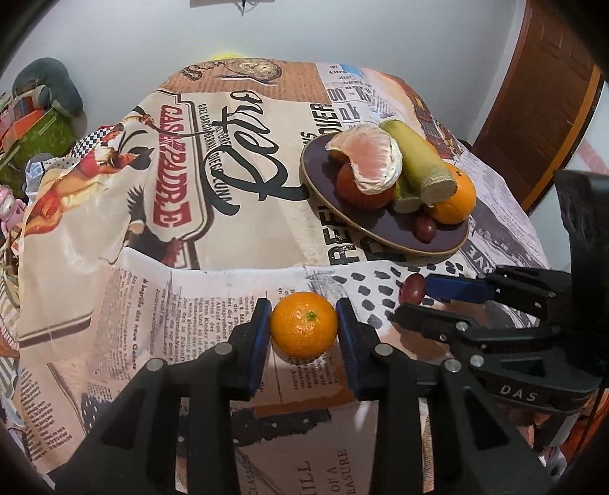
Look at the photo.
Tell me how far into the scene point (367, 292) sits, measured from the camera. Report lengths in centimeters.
Depth: 16.1 cm.
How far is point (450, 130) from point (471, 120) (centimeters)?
It's about 28.6 cm.
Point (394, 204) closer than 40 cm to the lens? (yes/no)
yes
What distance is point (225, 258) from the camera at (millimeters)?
167 mm.
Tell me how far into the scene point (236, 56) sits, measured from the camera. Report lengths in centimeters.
Roughly 86.2 cm from the viewpoint.
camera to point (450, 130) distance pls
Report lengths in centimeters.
Roughly 159.9 cm.
